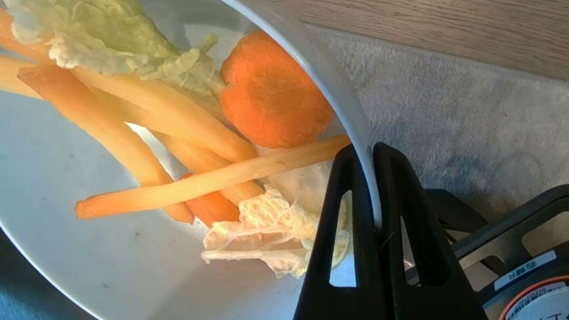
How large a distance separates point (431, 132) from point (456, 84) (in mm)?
95

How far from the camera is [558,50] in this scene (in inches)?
25.12

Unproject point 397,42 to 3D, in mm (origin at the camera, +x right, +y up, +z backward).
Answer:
(194, 200, -708)

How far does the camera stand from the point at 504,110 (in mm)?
690

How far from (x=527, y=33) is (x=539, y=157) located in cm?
21.7

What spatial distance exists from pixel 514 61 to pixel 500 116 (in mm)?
94

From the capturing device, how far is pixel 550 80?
655 millimetres

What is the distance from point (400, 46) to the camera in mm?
708

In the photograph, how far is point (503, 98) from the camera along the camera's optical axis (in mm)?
684

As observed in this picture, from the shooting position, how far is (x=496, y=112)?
2.281 ft

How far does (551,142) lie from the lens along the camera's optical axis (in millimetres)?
684

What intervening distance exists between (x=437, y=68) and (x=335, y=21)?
19.3 cm

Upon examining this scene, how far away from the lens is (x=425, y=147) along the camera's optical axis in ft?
2.453

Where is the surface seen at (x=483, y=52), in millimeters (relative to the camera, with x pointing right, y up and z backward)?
(333, 181, -672)

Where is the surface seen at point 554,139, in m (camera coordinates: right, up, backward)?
(0.470, 0.036, -0.681)

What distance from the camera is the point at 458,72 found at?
0.693 metres
